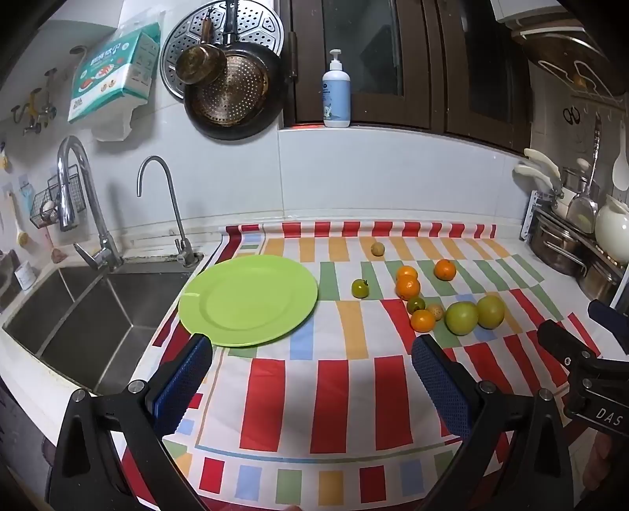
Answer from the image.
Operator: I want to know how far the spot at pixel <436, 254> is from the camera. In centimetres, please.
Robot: It's about 48.0 centimetres away.
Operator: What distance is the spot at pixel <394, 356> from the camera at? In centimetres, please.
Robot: 27.3 centimetres, roughly.
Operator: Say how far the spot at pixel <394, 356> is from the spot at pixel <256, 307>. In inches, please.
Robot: Somewhere around 8.3 inches.
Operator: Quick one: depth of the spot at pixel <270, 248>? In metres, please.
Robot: The spot at pixel <270, 248> sits about 0.524 metres away.
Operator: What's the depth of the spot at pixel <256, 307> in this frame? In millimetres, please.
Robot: 354 millimetres.
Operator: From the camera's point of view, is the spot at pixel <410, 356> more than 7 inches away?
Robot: Yes.
